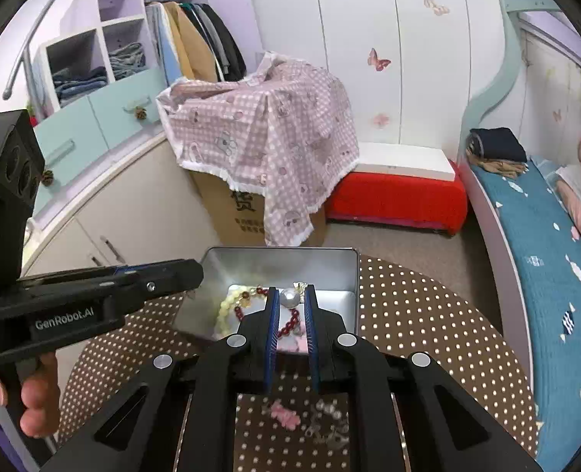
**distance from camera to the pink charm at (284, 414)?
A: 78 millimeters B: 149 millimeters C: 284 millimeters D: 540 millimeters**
B: 149 millimeters

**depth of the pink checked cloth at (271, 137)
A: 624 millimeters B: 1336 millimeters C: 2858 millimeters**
A: 624 millimeters

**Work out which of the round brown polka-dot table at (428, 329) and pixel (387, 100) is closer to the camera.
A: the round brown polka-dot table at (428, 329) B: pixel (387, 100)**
A: the round brown polka-dot table at (428, 329)

